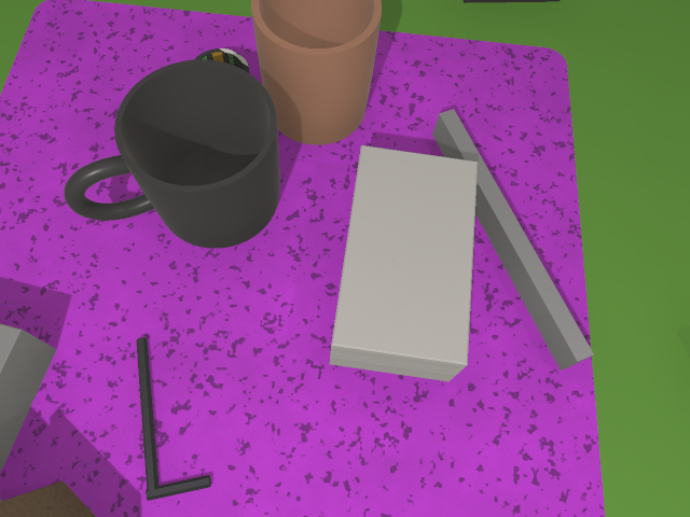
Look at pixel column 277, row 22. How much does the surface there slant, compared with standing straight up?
roughly 1°
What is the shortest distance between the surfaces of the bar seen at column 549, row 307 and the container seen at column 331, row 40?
roughly 47 mm
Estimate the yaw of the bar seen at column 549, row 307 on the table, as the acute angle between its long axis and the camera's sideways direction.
roughly 68°
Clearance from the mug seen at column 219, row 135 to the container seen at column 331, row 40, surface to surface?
roughly 17 mm
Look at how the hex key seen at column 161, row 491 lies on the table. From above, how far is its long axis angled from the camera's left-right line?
roughly 78°
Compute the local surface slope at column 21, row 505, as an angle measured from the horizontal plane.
roughly 73°
